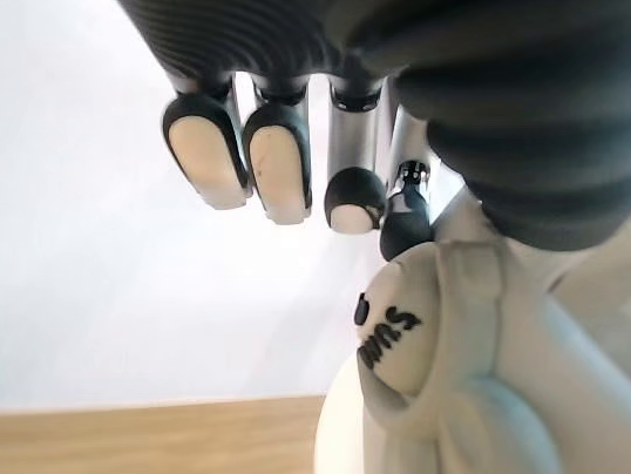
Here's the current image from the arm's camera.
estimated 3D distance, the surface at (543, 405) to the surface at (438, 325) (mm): 22
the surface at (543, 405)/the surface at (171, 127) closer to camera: surface at (543, 405)
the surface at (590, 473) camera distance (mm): 59
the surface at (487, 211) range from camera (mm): 77
